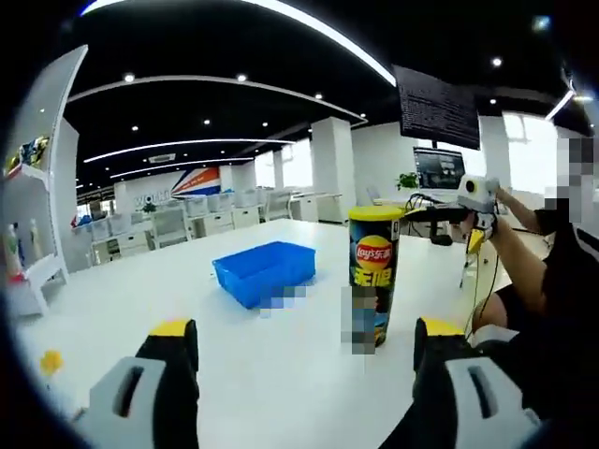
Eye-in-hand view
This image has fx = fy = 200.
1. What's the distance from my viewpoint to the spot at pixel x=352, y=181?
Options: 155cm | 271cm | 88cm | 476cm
476cm
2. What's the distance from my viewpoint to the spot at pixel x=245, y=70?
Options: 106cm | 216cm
216cm
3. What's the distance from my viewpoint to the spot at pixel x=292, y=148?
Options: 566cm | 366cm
566cm
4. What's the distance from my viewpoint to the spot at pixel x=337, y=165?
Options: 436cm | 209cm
436cm
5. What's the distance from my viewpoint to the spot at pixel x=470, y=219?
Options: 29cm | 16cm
29cm
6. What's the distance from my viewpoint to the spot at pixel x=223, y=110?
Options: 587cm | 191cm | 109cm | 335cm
335cm
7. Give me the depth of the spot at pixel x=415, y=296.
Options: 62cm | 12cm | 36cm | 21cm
36cm
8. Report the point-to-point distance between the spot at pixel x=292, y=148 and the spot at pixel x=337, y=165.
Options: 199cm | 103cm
199cm
